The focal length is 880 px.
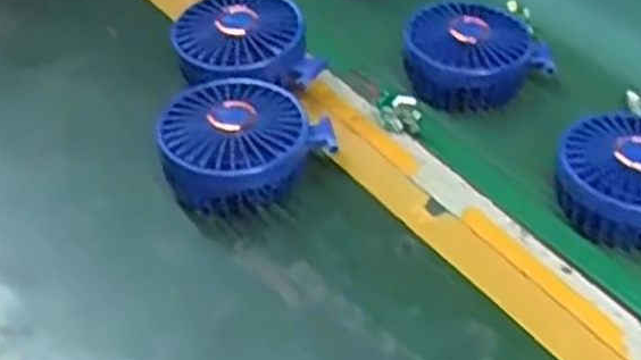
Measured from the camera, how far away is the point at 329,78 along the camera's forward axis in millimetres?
568

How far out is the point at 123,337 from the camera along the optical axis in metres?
0.460

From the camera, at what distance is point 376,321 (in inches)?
18.01

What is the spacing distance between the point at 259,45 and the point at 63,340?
0.722 feet

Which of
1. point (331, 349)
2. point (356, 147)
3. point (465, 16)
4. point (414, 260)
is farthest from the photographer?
point (465, 16)

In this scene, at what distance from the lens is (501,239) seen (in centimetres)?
49.8

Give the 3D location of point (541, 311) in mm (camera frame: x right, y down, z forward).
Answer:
(116, 69, 459)

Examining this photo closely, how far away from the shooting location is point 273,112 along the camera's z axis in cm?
50.7

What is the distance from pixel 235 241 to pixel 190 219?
3.4 centimetres

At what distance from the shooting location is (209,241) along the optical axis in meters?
0.501

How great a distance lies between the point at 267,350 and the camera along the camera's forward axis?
445 millimetres

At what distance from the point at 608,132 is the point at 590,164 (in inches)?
1.04

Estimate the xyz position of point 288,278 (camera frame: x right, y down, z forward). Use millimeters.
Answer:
(-18, 54, 479)

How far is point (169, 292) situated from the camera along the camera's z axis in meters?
0.477

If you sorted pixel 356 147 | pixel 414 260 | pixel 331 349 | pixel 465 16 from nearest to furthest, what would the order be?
pixel 331 349 < pixel 414 260 < pixel 356 147 < pixel 465 16

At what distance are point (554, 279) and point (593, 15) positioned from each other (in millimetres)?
525

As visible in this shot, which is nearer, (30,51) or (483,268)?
(483,268)

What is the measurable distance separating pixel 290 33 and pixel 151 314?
7.96 inches

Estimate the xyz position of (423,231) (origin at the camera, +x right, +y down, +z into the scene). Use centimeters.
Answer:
(5.9, 2.9, 50.3)

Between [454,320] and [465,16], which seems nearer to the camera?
[454,320]

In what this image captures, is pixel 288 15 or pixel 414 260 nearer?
pixel 414 260

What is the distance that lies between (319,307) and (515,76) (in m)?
0.222

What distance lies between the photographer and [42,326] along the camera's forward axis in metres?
0.463
